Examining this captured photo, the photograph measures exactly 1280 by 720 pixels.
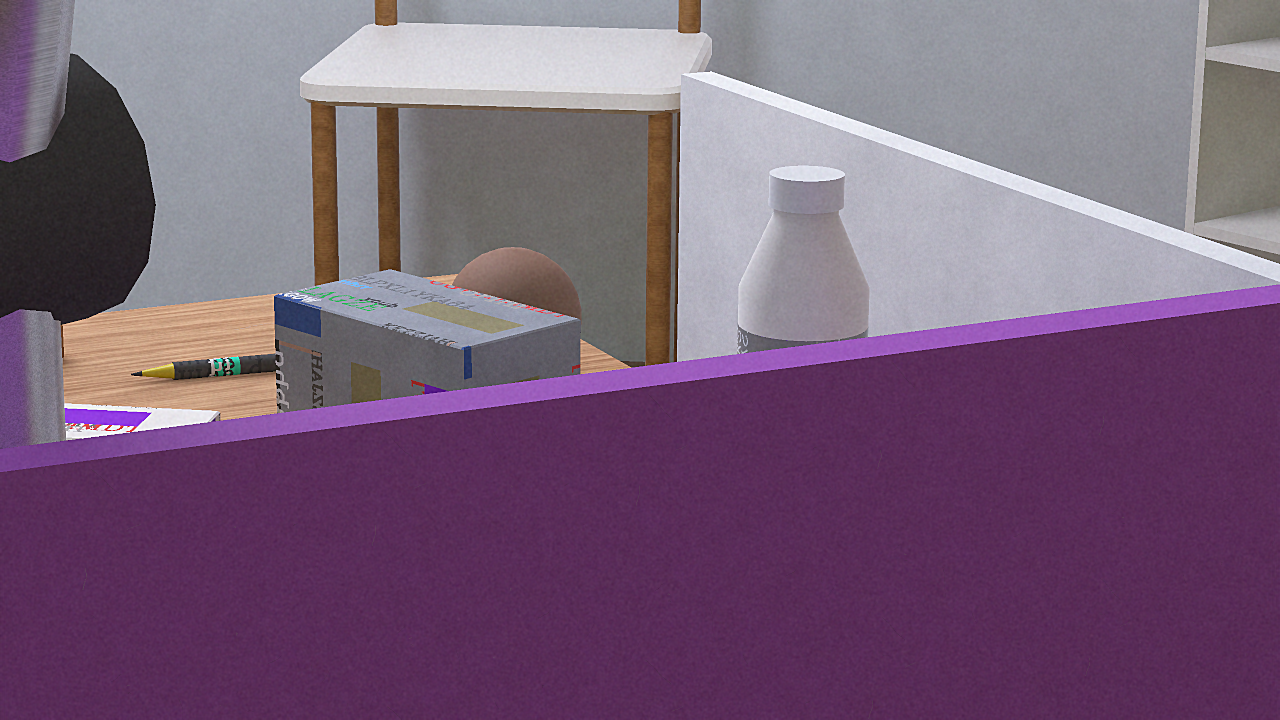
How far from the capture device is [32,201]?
0.857 meters

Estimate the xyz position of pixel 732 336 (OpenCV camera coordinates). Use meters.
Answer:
(0.053, -0.013, 1.594)

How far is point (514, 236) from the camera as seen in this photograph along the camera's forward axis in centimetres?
365.6

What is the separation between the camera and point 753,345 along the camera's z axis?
43.52 inches

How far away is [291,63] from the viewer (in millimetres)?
3623

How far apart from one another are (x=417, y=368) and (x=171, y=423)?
104mm

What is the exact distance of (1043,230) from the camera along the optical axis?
4.270 ft

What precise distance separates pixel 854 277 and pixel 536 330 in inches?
5.91

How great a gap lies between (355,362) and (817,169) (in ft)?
0.740

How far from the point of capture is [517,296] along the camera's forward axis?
51.92 inches

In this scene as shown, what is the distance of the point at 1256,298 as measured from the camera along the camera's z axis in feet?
3.049

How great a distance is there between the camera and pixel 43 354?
2.908ft

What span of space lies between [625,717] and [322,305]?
1.342 feet

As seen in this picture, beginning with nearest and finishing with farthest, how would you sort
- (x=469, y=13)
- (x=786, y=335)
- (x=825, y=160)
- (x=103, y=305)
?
(x=103, y=305) < (x=786, y=335) < (x=825, y=160) < (x=469, y=13)

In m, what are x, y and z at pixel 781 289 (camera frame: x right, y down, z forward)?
(0.056, -0.028, 1.094)

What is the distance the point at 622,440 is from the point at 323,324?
0.409 metres

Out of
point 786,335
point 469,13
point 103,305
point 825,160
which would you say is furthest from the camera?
point 469,13

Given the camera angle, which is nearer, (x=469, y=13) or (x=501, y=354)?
(x=501, y=354)

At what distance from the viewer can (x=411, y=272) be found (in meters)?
3.684

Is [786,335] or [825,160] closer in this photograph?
[786,335]

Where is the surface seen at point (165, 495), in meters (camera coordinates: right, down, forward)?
(-0.130, 0.037, 0.761)

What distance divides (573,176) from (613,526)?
281.4cm

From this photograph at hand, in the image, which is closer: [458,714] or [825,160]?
[458,714]
